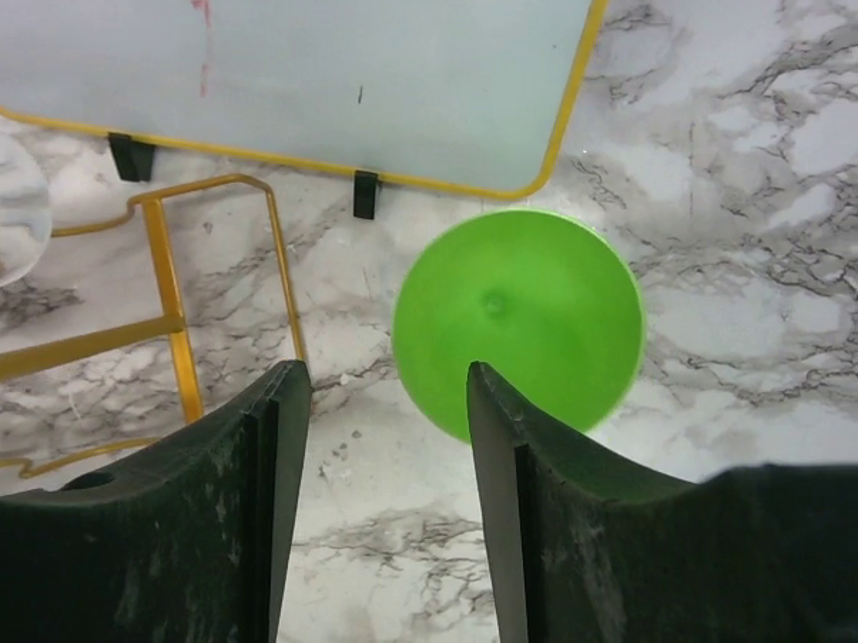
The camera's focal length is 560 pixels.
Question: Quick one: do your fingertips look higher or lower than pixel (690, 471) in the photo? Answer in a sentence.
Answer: In the photo, the fingertips appear higher than pixel (690, 471).

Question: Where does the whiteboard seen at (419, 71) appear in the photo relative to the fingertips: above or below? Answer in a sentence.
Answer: The whiteboard seen at (419, 71) appears above the fingertips in the photo.

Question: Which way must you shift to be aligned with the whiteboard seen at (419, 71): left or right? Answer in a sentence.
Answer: I'm going with right.

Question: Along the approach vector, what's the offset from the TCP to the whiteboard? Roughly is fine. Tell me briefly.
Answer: About 7 inches, forward only.

